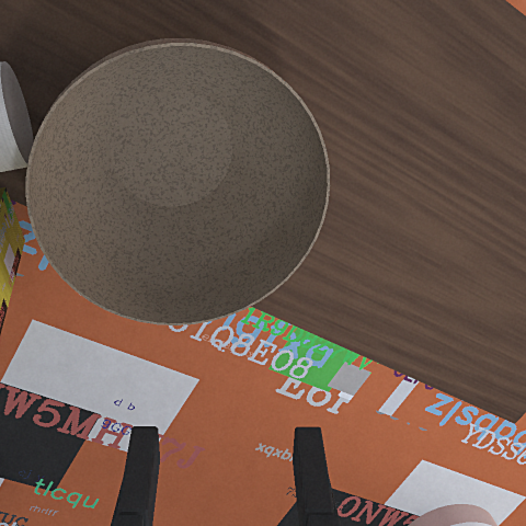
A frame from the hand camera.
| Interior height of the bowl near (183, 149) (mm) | 65 |
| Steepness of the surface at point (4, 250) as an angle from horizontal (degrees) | 90 |
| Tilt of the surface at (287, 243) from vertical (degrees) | 12 |
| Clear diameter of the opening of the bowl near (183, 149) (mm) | 134 |
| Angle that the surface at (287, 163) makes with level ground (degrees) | 58 |
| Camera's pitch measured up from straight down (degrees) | 31 |
